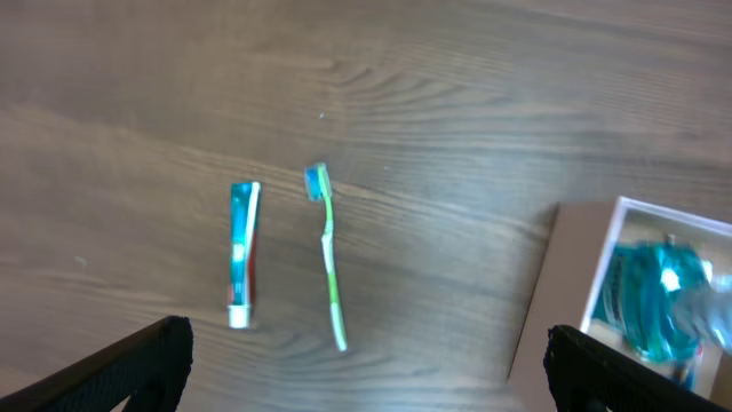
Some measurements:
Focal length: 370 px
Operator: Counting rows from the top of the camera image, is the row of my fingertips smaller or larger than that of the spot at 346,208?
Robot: larger
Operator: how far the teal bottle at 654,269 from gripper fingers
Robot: 9.2 in
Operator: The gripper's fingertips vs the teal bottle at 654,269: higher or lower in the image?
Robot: lower
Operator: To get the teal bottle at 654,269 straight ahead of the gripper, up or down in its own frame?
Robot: down
